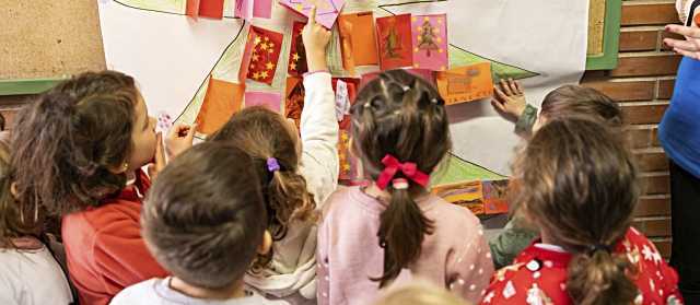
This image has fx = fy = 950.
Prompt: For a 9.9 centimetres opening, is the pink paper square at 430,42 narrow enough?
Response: yes

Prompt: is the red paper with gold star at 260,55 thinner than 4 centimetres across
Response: no

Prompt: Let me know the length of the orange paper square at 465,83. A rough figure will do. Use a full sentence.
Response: The actual length of the orange paper square at 465,83 is close to 12 centimetres.

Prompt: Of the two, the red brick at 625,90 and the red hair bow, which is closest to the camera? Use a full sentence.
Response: In the comparison between the red brick at 625,90 and the red hair bow, the closer to the camera is the red hair bow.

